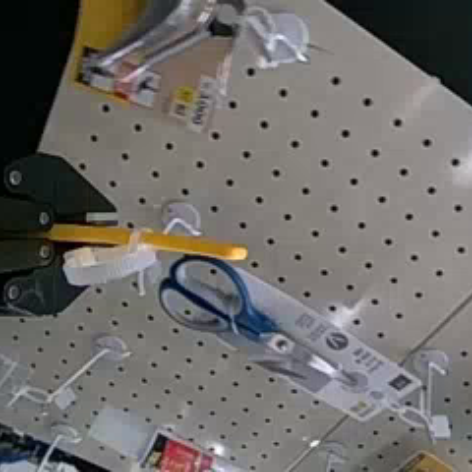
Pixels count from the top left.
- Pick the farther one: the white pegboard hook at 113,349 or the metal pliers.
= white pegboard hook
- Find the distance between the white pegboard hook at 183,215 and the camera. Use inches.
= 14.9
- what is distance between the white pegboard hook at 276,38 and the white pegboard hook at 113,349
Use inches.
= 13.9
